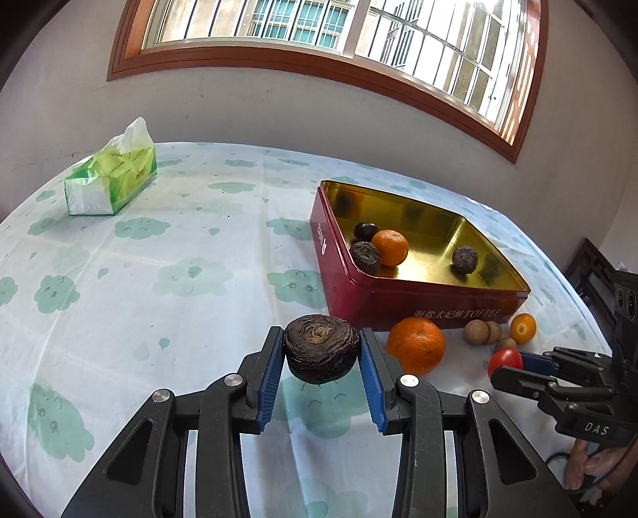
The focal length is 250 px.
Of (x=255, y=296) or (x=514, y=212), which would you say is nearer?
(x=255, y=296)

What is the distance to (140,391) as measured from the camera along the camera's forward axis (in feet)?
0.33

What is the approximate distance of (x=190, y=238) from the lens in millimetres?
216

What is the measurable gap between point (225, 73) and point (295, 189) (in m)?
0.48

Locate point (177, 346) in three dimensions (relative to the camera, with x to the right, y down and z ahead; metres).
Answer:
(-0.090, 0.048, 0.130)

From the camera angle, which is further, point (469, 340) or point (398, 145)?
point (398, 145)

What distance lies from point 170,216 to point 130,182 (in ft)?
0.29

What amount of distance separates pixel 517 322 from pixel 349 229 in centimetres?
23.3

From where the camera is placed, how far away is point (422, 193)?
1.815 ft

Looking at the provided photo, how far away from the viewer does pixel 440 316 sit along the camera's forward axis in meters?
0.18

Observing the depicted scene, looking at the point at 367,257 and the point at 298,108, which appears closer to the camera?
the point at 367,257

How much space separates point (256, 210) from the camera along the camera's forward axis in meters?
0.29

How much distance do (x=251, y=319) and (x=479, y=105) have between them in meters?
1.27

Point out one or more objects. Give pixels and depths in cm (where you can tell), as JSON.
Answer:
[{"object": "round table", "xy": [140, 279], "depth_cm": 16.0}, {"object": "green tissue pack", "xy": [112, 179]}, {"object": "red toffee tin", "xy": [418, 303], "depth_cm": 16.8}, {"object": "dark wrinkled fruit", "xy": [321, 348], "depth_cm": 10.8}, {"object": "small dark fruit", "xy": [365, 230], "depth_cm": 26.8}]

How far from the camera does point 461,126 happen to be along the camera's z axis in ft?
2.07

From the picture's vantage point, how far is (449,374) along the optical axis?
0.529 ft

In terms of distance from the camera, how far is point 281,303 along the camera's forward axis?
183 millimetres

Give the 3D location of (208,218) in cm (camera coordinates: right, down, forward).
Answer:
(-12.5, -5.8, 25.0)
